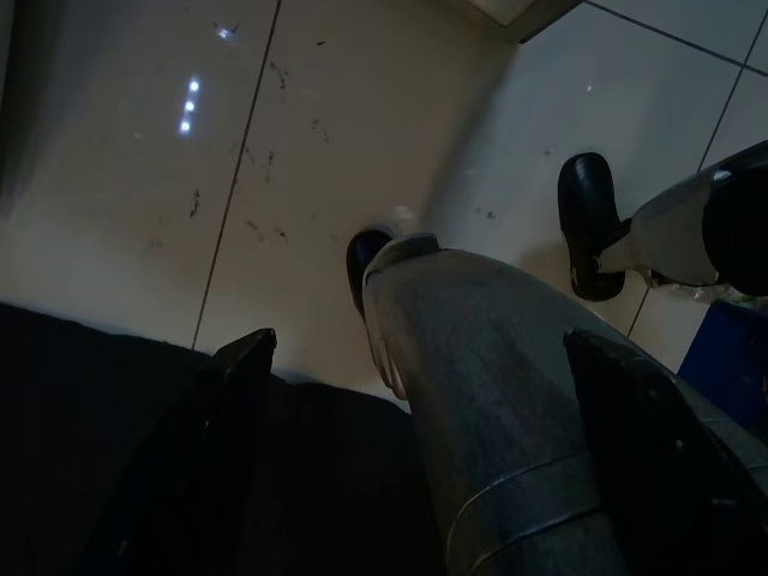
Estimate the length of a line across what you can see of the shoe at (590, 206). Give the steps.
Real span ≈ 19.0 cm
Edges: (581, 155), (608, 298)
Span in pixels = √((608 − 581)² + (298 − 155)²) = 146 px
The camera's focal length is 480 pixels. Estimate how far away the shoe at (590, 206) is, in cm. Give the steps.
Depth = focal length × real span / span in pixels = 480 × 19.0 / 146 = 62.5 cm
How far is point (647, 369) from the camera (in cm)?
8.8
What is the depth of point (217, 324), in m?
0.618
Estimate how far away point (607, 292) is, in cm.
62.7
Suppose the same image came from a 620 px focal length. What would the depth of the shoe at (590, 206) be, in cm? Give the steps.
Depth = focal length × real span / span in pixels = 620 × 19.0 / 146 = 80.7 cm
